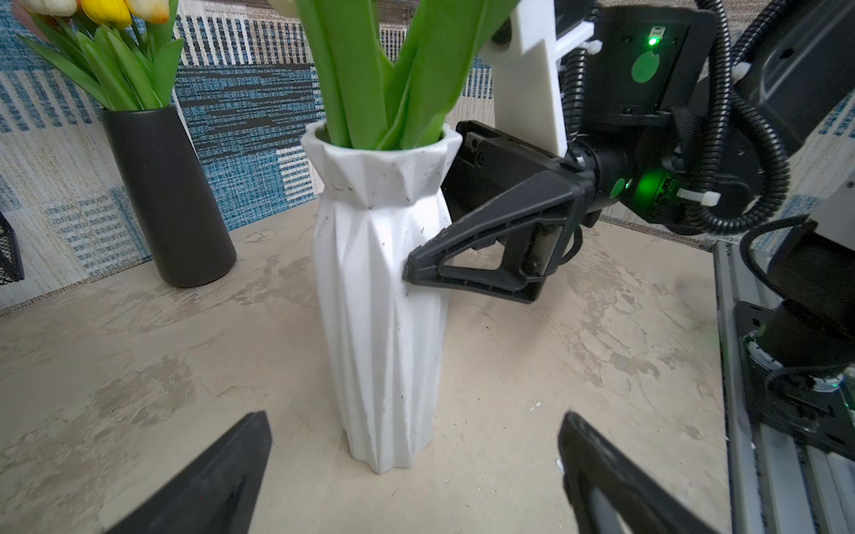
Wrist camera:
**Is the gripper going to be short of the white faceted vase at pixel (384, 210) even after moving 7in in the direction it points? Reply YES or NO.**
NO.

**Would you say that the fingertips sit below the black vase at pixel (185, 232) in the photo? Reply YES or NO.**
YES.

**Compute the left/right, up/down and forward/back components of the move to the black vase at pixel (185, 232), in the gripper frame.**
11.4in to the left, 2.4in down, 12.0in forward.

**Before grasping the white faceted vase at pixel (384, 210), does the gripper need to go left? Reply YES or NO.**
YES.

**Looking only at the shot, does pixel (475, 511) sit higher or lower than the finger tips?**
Lower.

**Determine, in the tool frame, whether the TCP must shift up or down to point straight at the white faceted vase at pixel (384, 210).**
Up.

